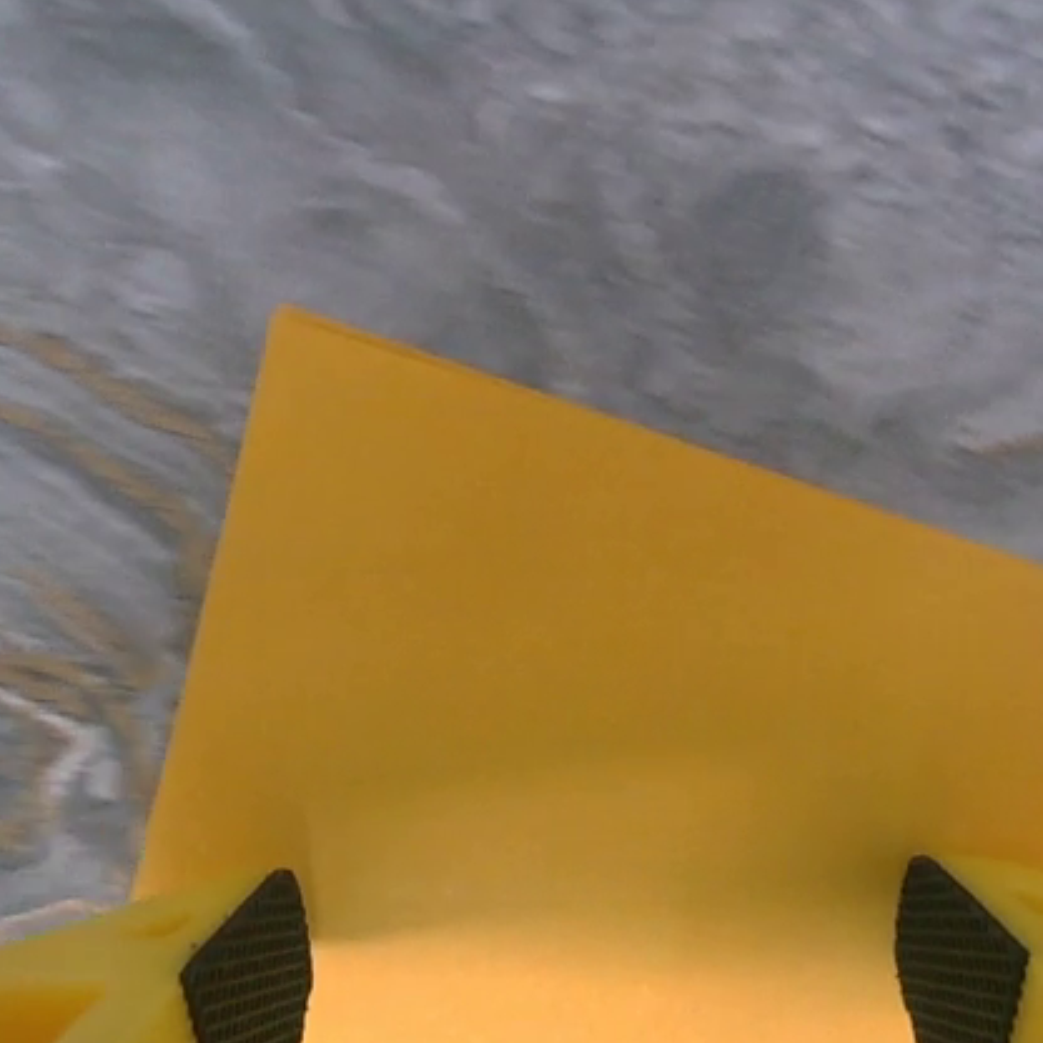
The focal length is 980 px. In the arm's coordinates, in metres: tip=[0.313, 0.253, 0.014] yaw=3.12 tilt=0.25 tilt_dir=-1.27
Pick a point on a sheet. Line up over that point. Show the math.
Sheet: pixel (713, 665)
Going straight down, the gripper lands at: (602, 900)
Offset right in the picture ≈ 0.010 m
Offset up in the picture ≈ 0.024 m
Picture right, in the arm's axes = (cos(yaw), sin(yaw)) = (cos(3.12), sin(3.12)) = (-1.000, 0.022)
Picture up, in the arm's axes = (-sin(yaw), cos(yaw)) = (-0.022, -1.000)
Move = offset right × picture right + offset up × picture up = 0.010 × (-1.000, 0.022) + 0.024 × (-0.022, -1.000) = (-0.011, -0.024) m
Target = tip + move = (0.313, 0.253) + (-0.011, -0.024) = (0.302, 0.229) m
Distance to move = √((-0.011)² + (-0.024)²) = 0.026 m
Already lined up (within 0.02 m)? 0.026 ≥ 0.02, so no
